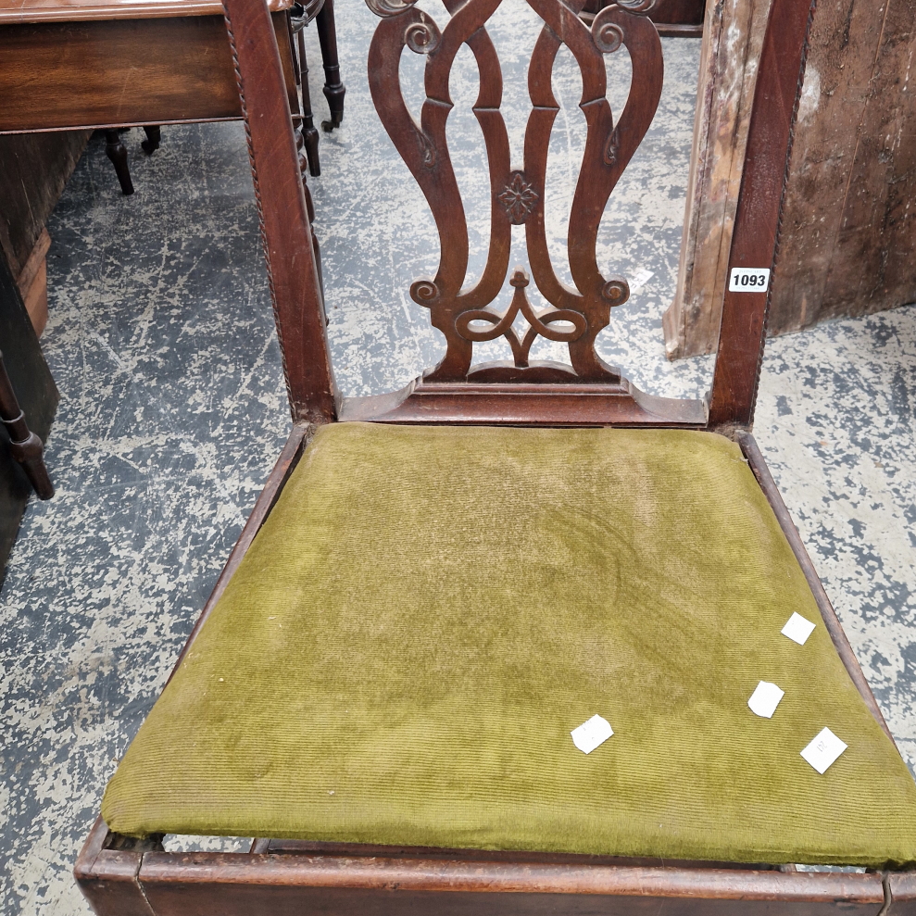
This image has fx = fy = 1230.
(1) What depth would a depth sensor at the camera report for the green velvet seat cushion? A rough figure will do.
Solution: It's roughly 0.94 m from the lens.
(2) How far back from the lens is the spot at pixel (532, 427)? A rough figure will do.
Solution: The depth is 1.13 m.
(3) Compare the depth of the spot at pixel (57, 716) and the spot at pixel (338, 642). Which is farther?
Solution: It would be the spot at pixel (57, 716).
